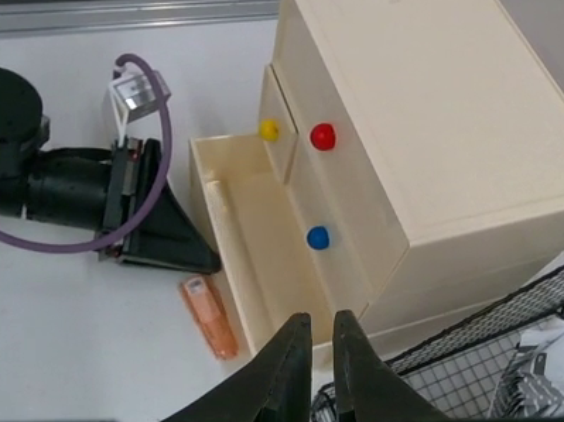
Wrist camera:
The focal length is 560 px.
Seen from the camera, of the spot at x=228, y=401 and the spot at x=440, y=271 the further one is the spot at x=440, y=271.
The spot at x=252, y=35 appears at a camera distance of 28.7 in.
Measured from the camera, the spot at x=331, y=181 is 15.8 in away.
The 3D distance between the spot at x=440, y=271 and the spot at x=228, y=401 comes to 11.3 in.
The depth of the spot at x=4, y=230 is 21.2 in.
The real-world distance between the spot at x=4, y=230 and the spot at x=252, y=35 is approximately 14.8 in.
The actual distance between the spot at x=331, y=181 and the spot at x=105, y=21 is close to 18.2 in.
